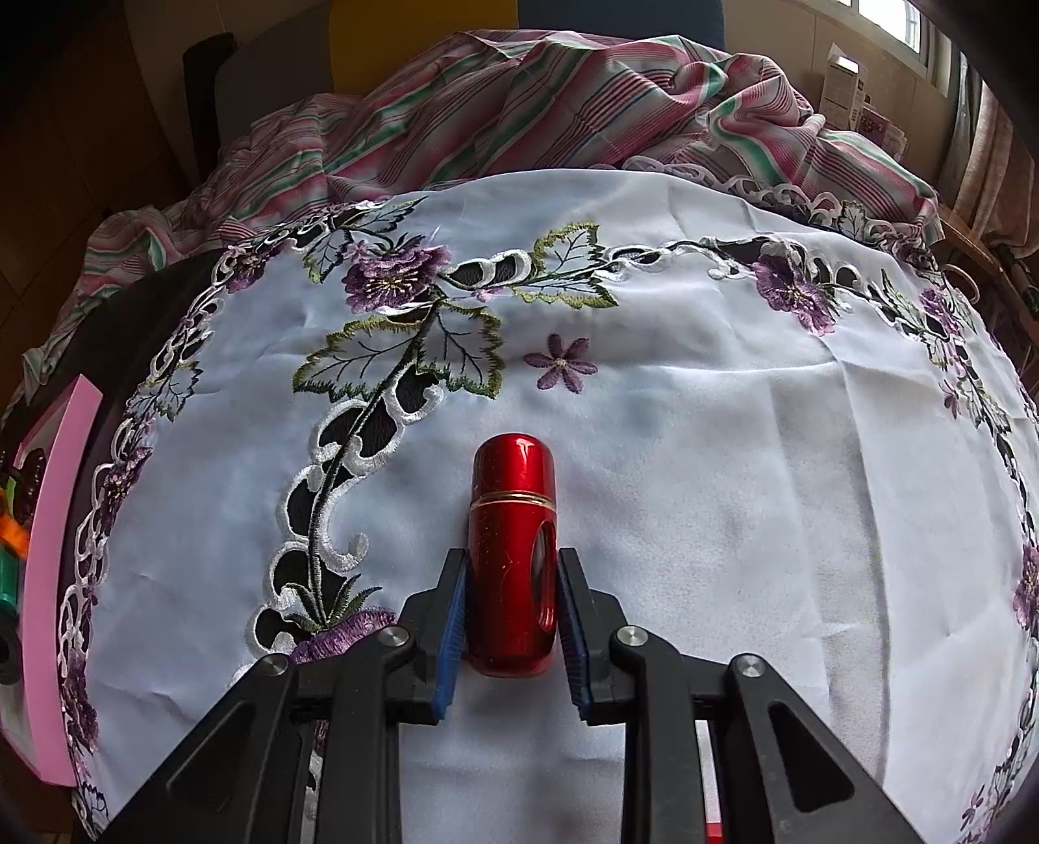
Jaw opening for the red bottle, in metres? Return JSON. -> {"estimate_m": 0.024}
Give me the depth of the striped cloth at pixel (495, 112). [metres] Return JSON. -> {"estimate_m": 0.314}
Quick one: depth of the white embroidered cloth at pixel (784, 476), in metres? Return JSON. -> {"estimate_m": 0.128}
